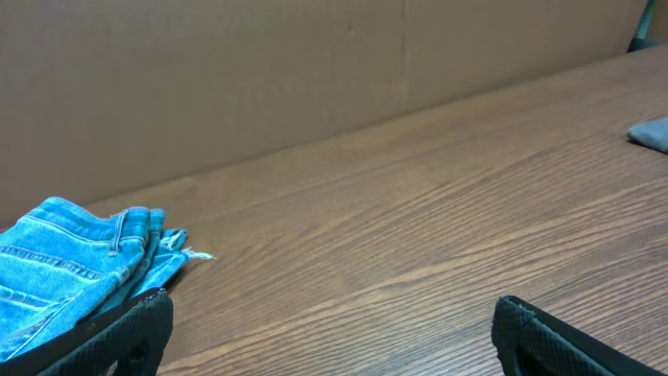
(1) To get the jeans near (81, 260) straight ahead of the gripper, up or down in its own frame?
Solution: Move down.
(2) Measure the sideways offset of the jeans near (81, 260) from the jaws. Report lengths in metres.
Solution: 0.261 metres to the left or so.
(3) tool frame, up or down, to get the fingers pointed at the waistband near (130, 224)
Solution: Move the gripper down.
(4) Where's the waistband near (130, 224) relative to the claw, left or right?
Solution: That's left.
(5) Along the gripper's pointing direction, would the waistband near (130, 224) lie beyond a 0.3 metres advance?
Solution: No
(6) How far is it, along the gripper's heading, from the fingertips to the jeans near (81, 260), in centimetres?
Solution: The jeans near (81, 260) is 20.7 centimetres ahead.
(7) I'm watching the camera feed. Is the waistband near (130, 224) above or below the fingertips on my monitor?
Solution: The waistband near (130, 224) appears above the fingertips in the 2D image.
